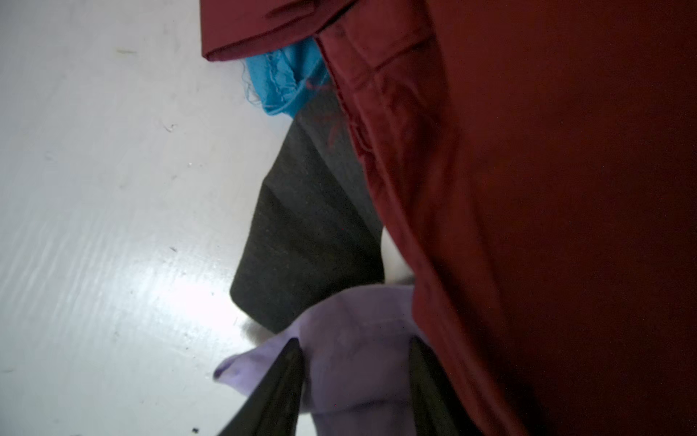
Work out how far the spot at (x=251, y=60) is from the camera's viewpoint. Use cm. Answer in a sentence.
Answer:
The distance between the lens and the spot at (x=251, y=60) is 10 centimeters.
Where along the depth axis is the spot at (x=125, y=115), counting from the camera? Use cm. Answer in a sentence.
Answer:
The spot at (x=125, y=115) sits 11 centimeters from the camera.
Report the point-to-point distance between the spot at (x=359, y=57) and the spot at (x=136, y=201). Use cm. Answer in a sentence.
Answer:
Measured point to point, the spot at (x=359, y=57) and the spot at (x=136, y=201) are 11 centimeters apart.
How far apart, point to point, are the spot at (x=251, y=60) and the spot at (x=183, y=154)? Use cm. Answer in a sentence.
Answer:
The vector from the spot at (x=251, y=60) to the spot at (x=183, y=154) has a length of 5 centimeters.
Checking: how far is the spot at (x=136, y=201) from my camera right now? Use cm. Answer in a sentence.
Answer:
From the viewpoint of this photo, the spot at (x=136, y=201) is 11 centimeters away.
